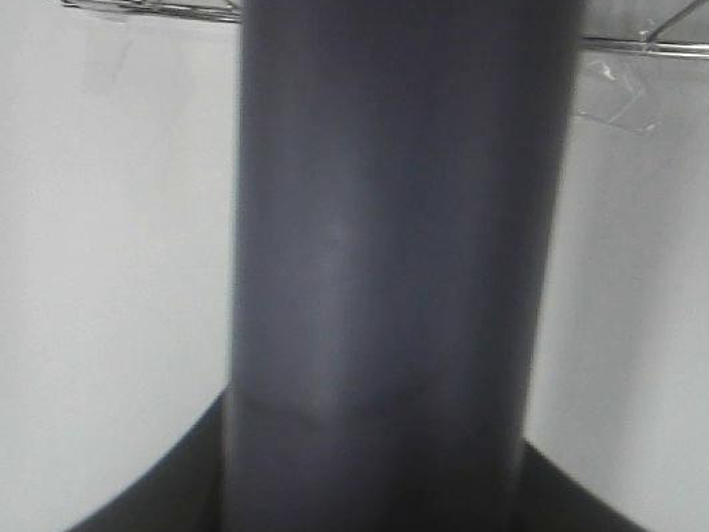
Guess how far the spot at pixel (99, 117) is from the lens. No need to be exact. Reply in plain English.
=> Roughly 28 centimeters.
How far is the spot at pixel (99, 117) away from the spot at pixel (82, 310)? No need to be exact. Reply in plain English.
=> My estimate is 8 centimeters.
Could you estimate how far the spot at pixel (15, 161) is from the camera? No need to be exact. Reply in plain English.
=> Close to 29 centimeters.
